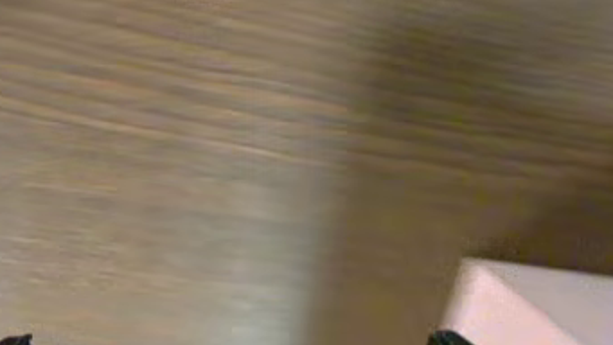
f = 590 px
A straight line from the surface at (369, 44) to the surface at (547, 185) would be 9.7 cm long.
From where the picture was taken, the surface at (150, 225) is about 21.3 cm away.
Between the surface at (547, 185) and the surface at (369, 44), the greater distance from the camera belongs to the surface at (547, 185).
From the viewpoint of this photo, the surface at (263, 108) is 21.2 cm away.
